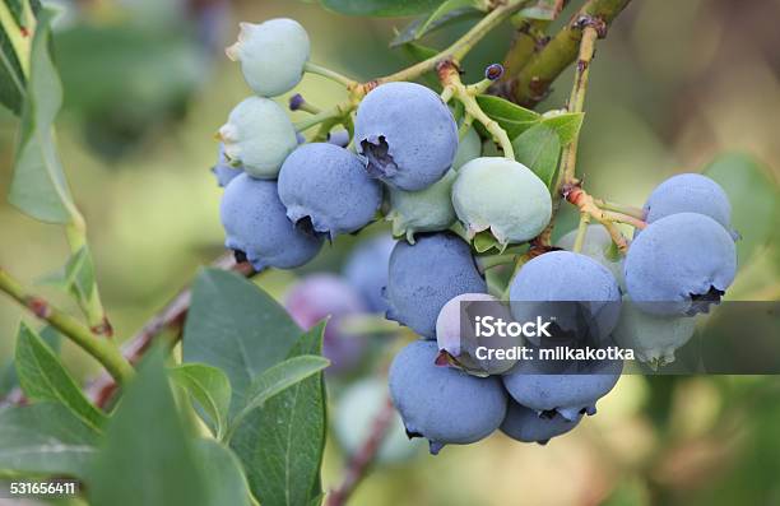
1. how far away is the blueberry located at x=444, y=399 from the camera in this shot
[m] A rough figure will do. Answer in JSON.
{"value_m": 0.23}
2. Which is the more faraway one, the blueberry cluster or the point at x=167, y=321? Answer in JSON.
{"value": "point at x=167, y=321"}
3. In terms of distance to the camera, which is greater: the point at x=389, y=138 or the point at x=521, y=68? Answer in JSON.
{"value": "point at x=521, y=68"}
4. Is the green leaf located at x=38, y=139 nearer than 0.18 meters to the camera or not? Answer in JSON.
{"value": false}
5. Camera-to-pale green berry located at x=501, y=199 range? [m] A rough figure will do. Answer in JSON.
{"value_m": 0.22}
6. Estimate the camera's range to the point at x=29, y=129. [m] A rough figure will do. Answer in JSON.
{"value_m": 0.23}
